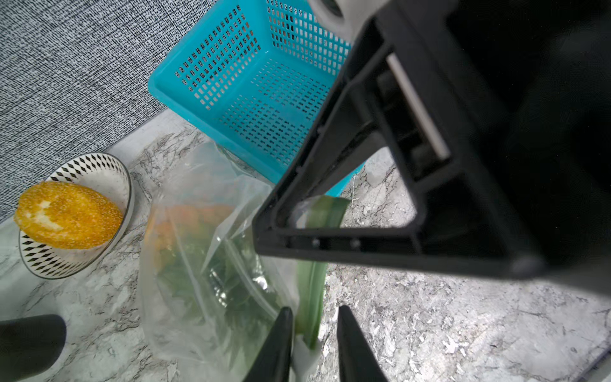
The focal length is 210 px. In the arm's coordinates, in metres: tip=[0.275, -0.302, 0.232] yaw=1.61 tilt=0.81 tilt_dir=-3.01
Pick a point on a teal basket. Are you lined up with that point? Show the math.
Teal basket: pixel (247, 74)
Spot straight below the gripper: (311, 315)
Gap right in the picture ~ -0.147 m
Gap up in the picture ~ 0.366 m
Picture right, in the arm's axes = (cos(yaw), sin(yaw)) = (cos(1.61), sin(1.61)) = (-0.039, 0.999)
Picture up, in the arm's axes = (-sin(yaw), cos(yaw)) = (-0.999, -0.039)
Move = gap right * picture right + gap up * picture up = -0.147 * (-0.039, 0.999) + 0.366 * (-0.999, -0.039) = (-0.360, -0.161) m
Target = tip + move = (0.275, -0.302) + (-0.360, -0.161) = (-0.085, -0.463) m
Length of the move = sqrt((-0.360)**2 + (-0.161)**2) = 0.394 m
Lined up (within 0.02 m)? 0.394 >= 0.02, so no
